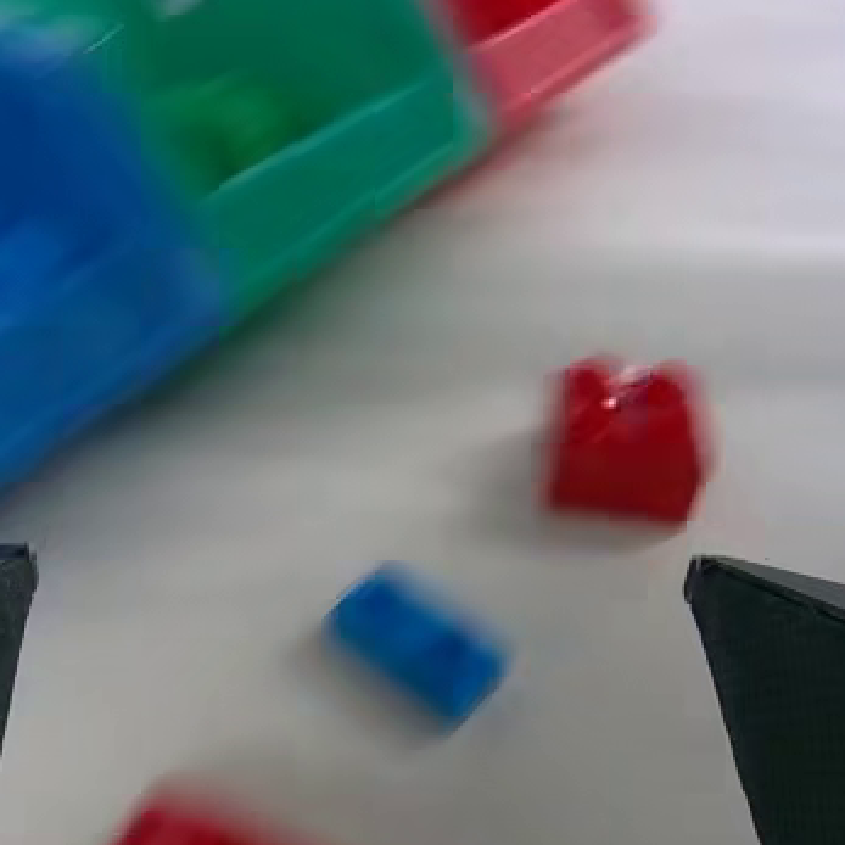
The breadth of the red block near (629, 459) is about 0.03 m.
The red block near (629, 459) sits 0.21 m from the camera.
